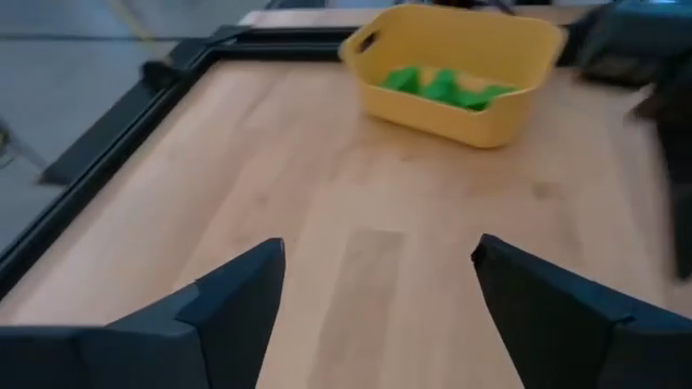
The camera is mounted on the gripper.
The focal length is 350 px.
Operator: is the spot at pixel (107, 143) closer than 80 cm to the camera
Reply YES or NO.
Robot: YES
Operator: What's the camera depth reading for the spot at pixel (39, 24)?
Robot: approx. 326.3 cm
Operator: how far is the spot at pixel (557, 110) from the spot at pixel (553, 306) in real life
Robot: approx. 38.9 cm
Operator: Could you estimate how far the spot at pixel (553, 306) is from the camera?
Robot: approx. 7.2 cm
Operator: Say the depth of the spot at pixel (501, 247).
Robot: approx. 9.4 cm
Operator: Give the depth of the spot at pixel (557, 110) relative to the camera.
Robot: approx. 38.9 cm
